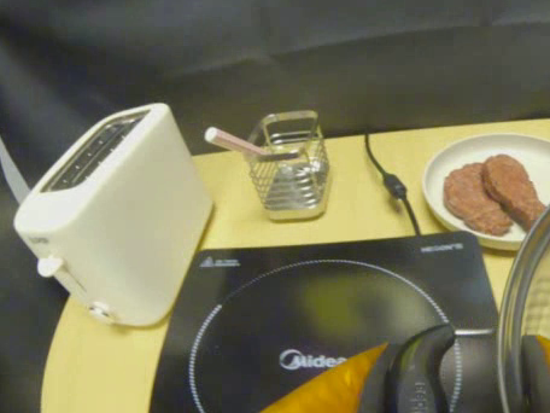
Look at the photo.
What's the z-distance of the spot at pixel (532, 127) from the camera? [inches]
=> 19.3 in
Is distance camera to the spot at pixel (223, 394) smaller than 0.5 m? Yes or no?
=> Yes
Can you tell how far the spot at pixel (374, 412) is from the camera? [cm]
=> 9.8 cm
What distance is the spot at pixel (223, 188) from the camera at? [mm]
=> 607 mm
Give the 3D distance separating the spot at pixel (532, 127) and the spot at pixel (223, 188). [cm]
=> 50.3 cm
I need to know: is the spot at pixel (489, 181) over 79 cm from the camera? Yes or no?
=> No
